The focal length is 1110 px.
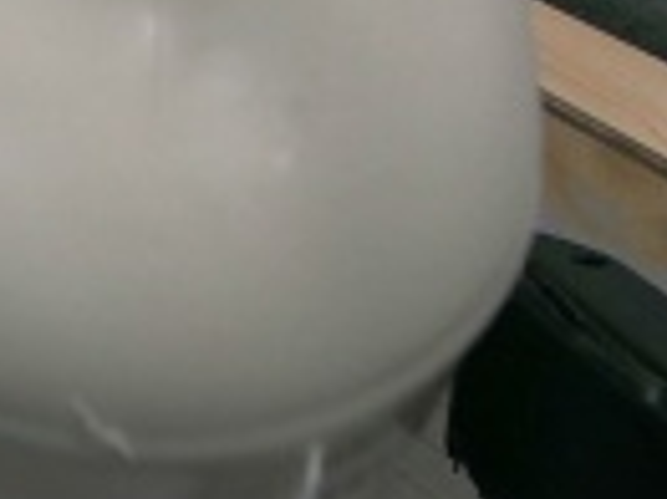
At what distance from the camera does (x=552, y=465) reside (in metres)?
0.091

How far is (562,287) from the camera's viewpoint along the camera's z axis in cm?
9.5

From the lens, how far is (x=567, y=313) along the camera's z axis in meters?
0.092

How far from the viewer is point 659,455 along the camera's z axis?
0.265ft

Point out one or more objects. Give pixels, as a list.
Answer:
- cream bottle [140, 185]

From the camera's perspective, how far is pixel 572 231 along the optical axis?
0.779 feet

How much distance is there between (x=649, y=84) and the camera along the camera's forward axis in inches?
14.69

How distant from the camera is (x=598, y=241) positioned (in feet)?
0.772
